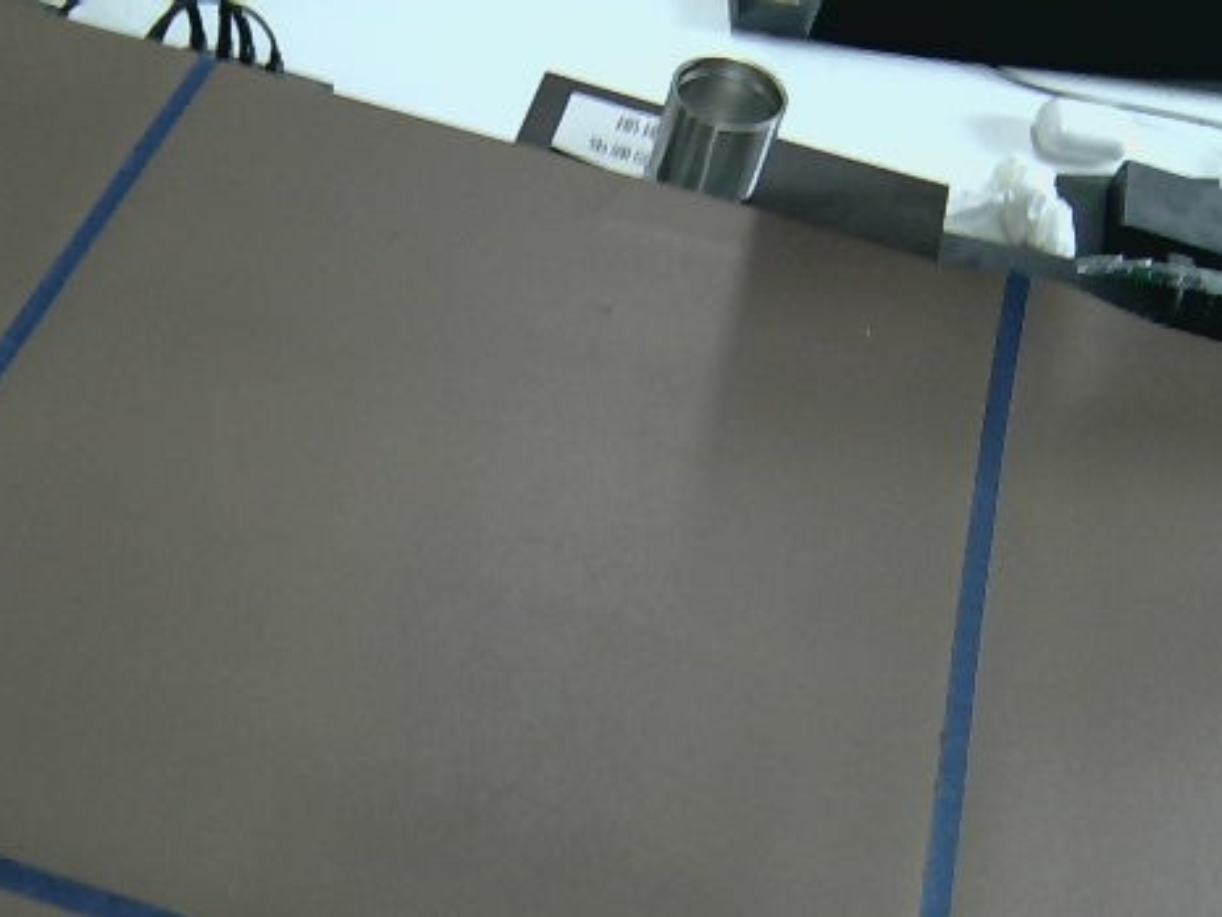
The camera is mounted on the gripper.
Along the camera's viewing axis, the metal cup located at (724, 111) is 57.7 cm out.
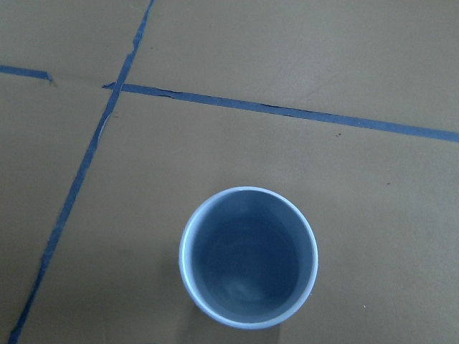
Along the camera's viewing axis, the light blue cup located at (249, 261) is 27.8 cm out.
